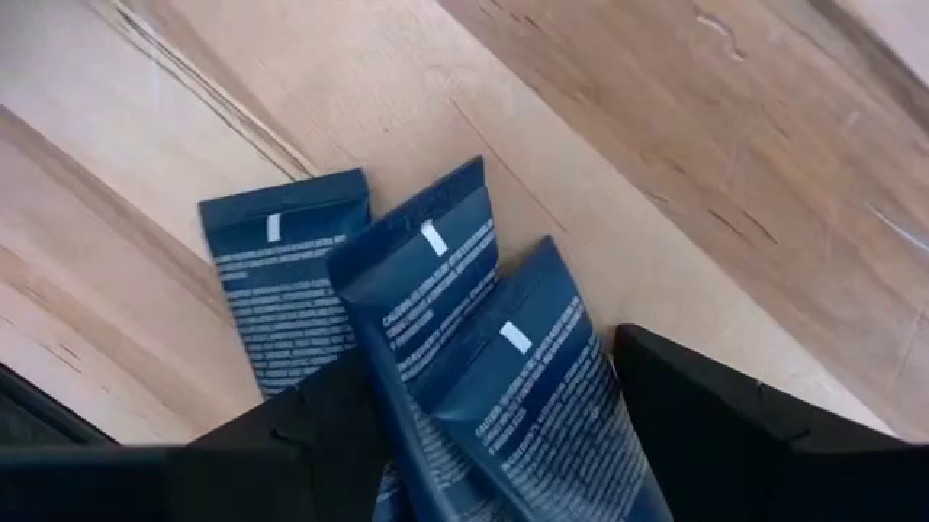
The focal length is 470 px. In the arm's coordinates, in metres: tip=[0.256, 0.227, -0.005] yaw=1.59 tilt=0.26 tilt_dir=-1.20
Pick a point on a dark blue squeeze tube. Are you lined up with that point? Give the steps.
Dark blue squeeze tube: pixel (517, 392)
Spot straight below the gripper: (518, 342)
Error right in the picture ≈ 0.004 m
Error up in the picture ≈ 0.005 m, after correcting for the viewing angle (in raw pixels, the point is below the landing spot)
Picture right, in the arm's axes = (cos(yaw), sin(yaw)) = (cos(1.59), sin(1.59)) = (-0.019, 1.000)
Picture up, in the arm's axes = (-sin(yaw), cos(yaw)) = (-1.000, -0.019)
Move = error right × picture right + error up × picture up = 0.004 × (-0.019, 1.000) + 0.005 × (-1.000, -0.019) = (-0.005, 0.004) m
New position = tip + move = (0.256, 0.227) + (-0.005, 0.004) = (0.251, 0.231) m
Distance to move = √((-0.005)² + 0.004²) = 0.006 m
Lined up (within 0.02 m)? 0.006 < 0.02, so yes
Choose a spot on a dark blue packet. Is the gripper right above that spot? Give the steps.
Dark blue packet: pixel (276, 226)
Spot straight below the gripper: (518, 342)
Error right in the picture ≈ -0.057 m
Error up in the picture ≈ 0.024 m
Picture right, in the arm's axes = (cos(yaw), sin(yaw)) = (cos(1.59), sin(1.59)) = (-0.019, 1.000)
Picture up, in the arm's axes = (-sin(yaw), cos(yaw)) = (-1.000, -0.019)
Move = error right × picture right + error up × picture up = -0.057 × (-0.019, 1.000) + 0.024 × (-1.000, -0.019) = (-0.023, -0.057) m
New position = tip + move = (0.256, 0.227) + (-0.023, -0.057) = (0.233, 0.170) m
Distance to move = √((-0.023)² + (-0.057)²) = 0.061 m
Lined up (within 0.02 m)? 0.061 ≥ 0.02, so no
